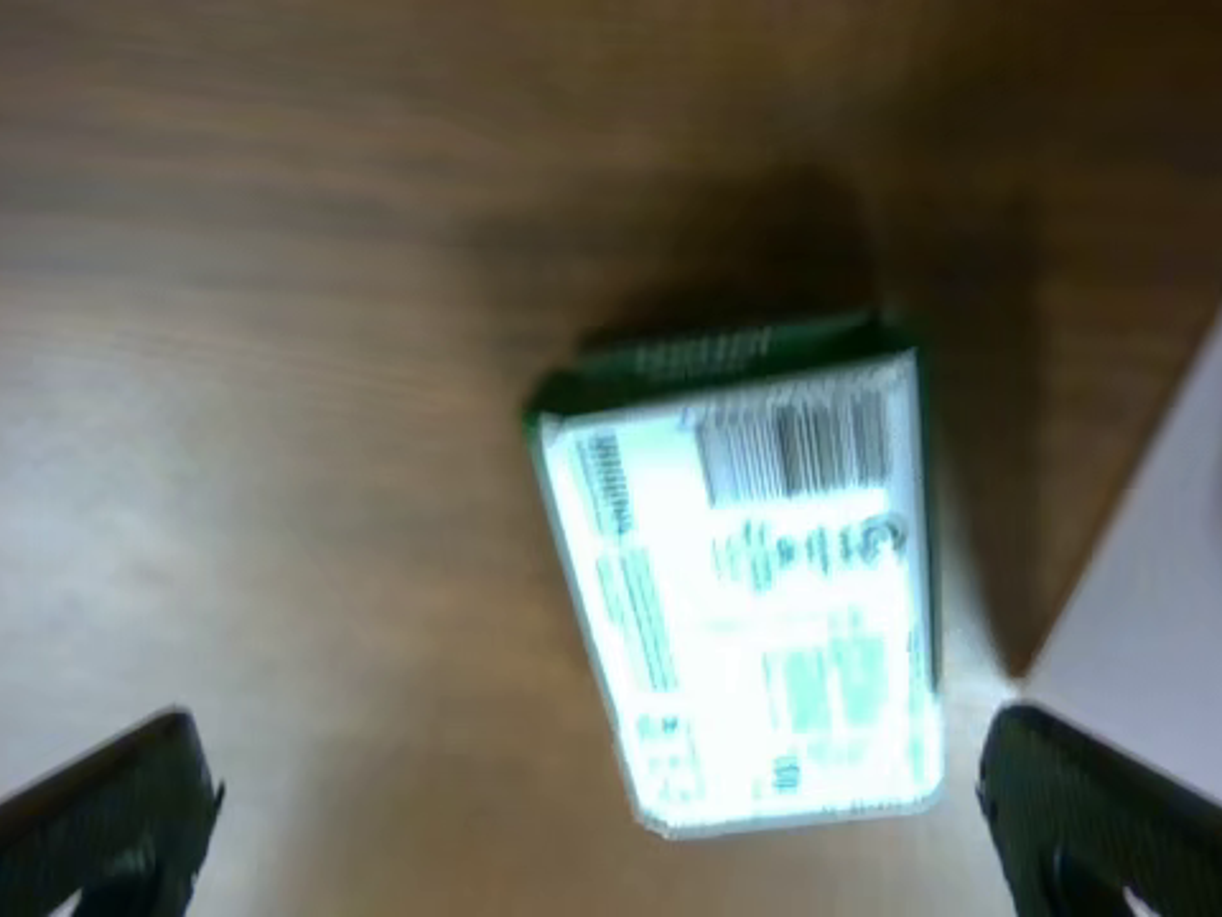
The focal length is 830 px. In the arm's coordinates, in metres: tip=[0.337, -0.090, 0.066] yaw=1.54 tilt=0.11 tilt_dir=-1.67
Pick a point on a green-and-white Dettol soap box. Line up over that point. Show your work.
Green-and-white Dettol soap box: at (731, 444)
Going straight down, the gripper lands at: (633, 544)
Gap right in the image ≈ 0.014 m
Gap up in the image ≈ 0.019 m
Image right, in the arm's axes = (cos(yaw), sin(yaw)) = (cos(1.54), sin(1.54)) = (0.031, 1.000)
Image up, in the arm's axes = (-sin(yaw), cos(yaw)) = (-1.000, 0.031)
Move = gap right × image right + gap up × image up = 0.014 × (0.031, 1.000) + 0.019 × (-1.000, 0.031) = (-0.019, 0.015) m
New position = tip + move = (0.337, -0.090) + (-0.019, 0.015) = (0.318, -0.075) m
Length of the move = √((-0.019)² + 0.015²) = 0.024 m
Lined up before the move (within 0.02 m)? 0.024 ≥ 0.02, so no
